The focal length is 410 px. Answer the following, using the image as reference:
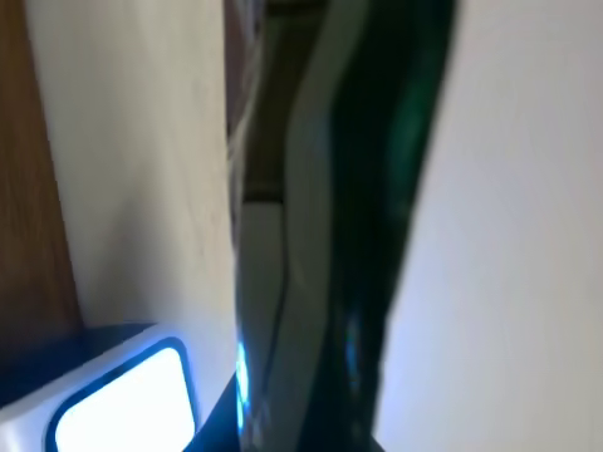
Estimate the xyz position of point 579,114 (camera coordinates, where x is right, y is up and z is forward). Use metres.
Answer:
(0.151, 0.061, 0.228)

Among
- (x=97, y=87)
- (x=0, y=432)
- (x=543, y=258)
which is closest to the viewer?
(x=0, y=432)

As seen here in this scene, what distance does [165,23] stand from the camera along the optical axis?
261mm

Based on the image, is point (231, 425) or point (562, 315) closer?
point (231, 425)

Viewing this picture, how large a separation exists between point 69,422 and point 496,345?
0.23 m

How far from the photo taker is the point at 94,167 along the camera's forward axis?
0.894ft

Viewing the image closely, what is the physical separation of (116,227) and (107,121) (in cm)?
7.3

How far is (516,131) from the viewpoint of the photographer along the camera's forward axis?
0.23m

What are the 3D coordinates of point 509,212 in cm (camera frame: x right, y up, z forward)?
(11.9, 0.8, 23.9)

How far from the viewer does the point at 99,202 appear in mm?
274

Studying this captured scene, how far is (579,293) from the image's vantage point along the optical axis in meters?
0.24

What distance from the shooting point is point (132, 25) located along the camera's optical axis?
0.861 feet

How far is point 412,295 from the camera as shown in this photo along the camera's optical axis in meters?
0.25

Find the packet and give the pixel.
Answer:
[358, 187]

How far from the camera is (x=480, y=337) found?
0.816 feet

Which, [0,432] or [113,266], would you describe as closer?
[0,432]

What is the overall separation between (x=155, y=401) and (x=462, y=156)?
21.7 centimetres

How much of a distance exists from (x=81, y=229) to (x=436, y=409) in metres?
0.26
